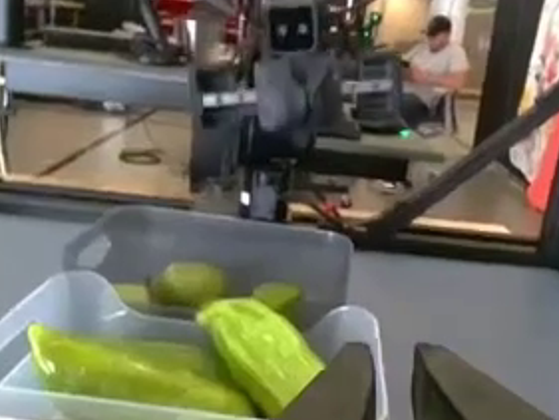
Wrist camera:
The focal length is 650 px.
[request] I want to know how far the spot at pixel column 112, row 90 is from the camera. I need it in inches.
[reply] 43.0
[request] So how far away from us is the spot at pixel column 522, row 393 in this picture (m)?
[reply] 0.462
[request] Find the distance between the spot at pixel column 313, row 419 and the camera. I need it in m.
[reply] 0.075
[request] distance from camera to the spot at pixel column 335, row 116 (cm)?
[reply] 58.2
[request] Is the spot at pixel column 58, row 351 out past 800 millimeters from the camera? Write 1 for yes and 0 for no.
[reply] 0
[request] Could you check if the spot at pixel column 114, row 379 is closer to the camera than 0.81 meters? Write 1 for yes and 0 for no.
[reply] 1
